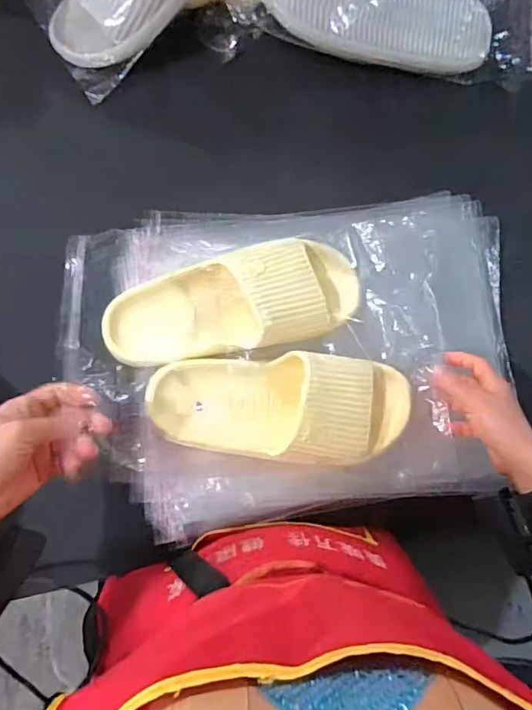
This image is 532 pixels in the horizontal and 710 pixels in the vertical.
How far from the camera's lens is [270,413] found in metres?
0.505

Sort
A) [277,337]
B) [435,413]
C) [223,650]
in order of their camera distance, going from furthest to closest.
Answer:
1. [435,413]
2. [277,337]
3. [223,650]

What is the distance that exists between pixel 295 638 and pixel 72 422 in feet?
0.818

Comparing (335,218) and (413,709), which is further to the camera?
(335,218)

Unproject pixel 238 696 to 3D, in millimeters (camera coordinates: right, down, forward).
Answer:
(-10, 126, 193)

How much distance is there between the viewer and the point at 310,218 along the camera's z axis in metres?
0.538

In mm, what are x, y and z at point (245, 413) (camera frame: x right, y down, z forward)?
(-20, 58, 503)

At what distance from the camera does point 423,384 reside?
54.5cm

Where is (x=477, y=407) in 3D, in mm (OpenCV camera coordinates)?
(197, 48, 471)

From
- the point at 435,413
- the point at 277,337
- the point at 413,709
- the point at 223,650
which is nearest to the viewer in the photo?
the point at 413,709

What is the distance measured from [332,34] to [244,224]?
0.225m

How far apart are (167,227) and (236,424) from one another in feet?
0.716

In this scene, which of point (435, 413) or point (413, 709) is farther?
point (435, 413)

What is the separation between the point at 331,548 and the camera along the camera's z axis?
0.434 meters

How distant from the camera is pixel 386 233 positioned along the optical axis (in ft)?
1.671

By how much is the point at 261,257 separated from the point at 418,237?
163mm

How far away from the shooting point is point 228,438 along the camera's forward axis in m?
0.493

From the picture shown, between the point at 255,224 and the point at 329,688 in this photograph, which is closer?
the point at 329,688

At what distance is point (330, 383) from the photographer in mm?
469

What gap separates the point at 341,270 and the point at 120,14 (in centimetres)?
34.9

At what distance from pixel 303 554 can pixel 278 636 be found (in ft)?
0.622

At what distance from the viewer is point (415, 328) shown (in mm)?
529

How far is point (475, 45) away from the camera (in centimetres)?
55.6
